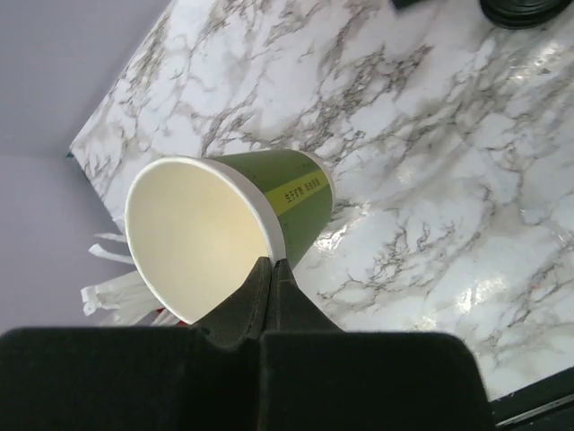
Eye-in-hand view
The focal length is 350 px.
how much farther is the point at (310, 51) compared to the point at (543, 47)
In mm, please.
97
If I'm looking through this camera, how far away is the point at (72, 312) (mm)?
514
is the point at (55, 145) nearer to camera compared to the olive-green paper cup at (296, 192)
no
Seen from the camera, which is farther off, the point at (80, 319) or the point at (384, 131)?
point at (80, 319)
